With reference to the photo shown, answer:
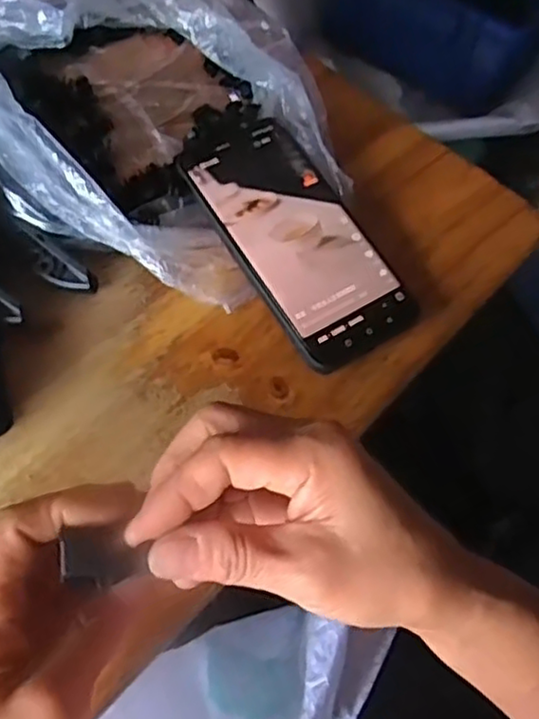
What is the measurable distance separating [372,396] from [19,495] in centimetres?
19.1

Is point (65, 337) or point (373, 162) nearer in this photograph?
point (65, 337)

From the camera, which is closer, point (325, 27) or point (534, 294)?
point (534, 294)

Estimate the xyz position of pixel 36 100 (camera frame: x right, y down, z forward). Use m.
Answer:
(-0.157, -0.175, 0.450)

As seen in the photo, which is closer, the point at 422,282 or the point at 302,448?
the point at 302,448

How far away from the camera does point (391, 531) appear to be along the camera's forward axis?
235 millimetres

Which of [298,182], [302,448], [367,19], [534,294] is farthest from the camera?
[367,19]

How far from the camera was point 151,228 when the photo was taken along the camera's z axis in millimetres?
402

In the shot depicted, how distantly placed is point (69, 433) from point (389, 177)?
10.38 inches

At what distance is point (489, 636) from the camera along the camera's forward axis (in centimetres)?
26.0

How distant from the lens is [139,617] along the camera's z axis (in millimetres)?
309

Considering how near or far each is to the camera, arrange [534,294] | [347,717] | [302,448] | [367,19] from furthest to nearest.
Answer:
[367,19] → [534,294] → [347,717] → [302,448]

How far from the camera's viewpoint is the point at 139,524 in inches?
9.06

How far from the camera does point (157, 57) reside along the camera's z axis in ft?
1.630

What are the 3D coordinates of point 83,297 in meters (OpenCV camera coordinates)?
(-0.108, -0.036, 0.389)

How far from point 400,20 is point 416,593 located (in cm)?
79.5

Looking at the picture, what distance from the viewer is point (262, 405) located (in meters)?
0.364

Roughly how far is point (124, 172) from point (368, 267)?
0.551 feet

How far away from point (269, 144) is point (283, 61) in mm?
71

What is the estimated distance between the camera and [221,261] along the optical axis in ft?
1.322

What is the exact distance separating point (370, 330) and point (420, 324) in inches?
1.45

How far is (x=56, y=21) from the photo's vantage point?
1.231ft

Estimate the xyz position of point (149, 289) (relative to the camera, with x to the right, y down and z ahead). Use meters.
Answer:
(-0.071, -0.041, 0.399)
